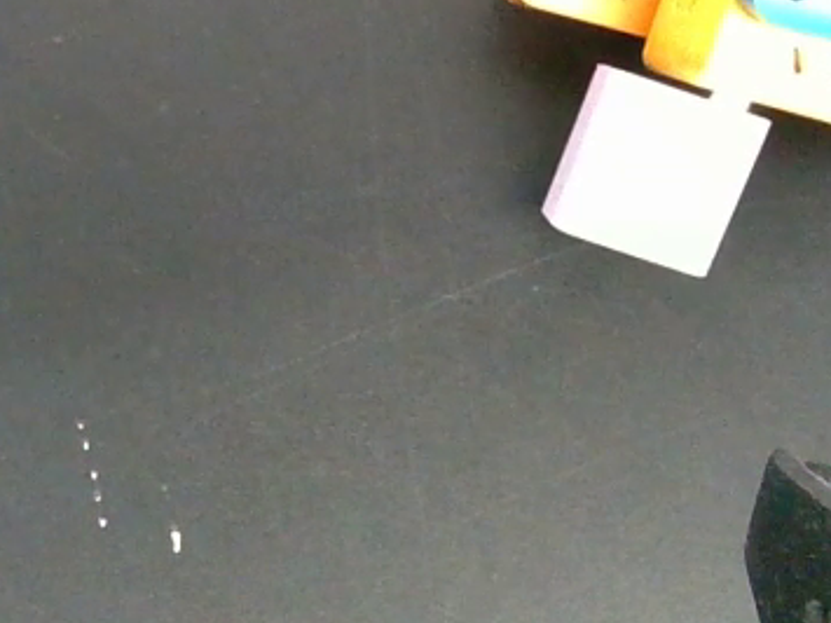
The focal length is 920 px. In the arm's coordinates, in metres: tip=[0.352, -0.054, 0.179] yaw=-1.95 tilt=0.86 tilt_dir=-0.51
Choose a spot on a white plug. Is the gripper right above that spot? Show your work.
White plug: pixel (656, 165)
Spot straight below the gripper: (245, 553)
Gap right in the picture ≈ 0.112 m
Gap up in the picture ≈ 0.105 m
Picture right, in the arm's axes = (cos(yaw), sin(yaw)) = (cos(-1.95), sin(-1.95)) = (-0.370, -0.929)
Picture up, in the arm's axes = (-sin(yaw), cos(yaw)) = (0.929, -0.370)
Move = gap right * picture right + gap up * picture up = 0.112 * (-0.370, -0.929) + 0.105 * (0.929, -0.370) = (0.056, -0.143) m
New position = tip + move = (0.352, -0.054) + (0.056, -0.143) = (0.408, -0.197) m
Distance to move = sqrt(0.056^2 + (-0.143)^2) = 0.154 m
Lined up (within 0.02 m)? 0.154 >= 0.02, so no
